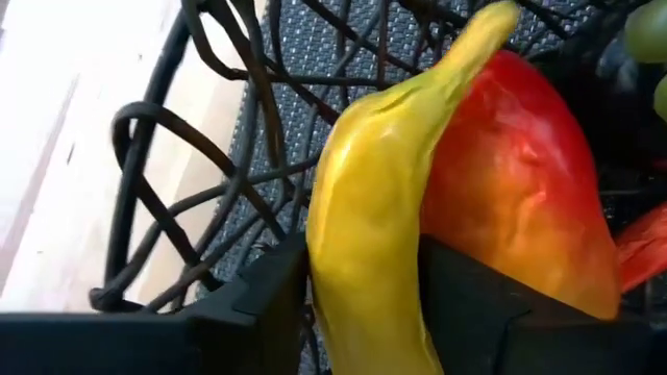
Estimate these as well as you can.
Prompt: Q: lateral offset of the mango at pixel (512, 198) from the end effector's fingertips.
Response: 3.8 cm right or so.

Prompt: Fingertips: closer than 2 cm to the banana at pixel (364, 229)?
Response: no

